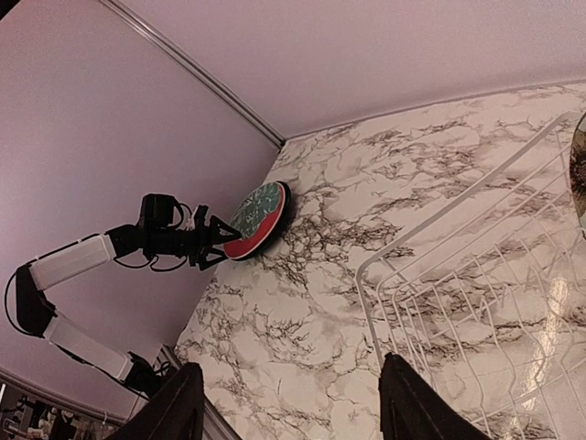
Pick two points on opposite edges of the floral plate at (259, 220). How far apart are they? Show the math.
Physical span ≈ 22.1 cm
Opposite edges: (230, 259), (280, 181)
Apparent span = √((280 - 230)² + (259 - 181)²) = 93 px
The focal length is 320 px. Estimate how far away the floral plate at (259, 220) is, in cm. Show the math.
Distance = focal length × physical span / apparent span = 320 × 22.1 / 93 = 76.0 cm
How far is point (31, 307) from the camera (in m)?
0.427
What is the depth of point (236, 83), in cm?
84.8
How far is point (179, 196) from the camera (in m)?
0.845
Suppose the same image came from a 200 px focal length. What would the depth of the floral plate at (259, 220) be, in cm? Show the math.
Distance = focal length × physical span / apparent span = 200 × 22.1 / 93 = 47.5 cm
